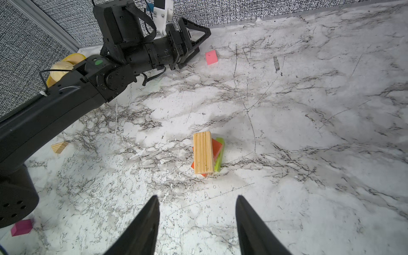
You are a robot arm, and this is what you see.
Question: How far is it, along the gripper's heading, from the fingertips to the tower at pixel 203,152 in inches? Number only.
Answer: 4.5

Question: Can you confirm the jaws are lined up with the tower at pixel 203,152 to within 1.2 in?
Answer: no

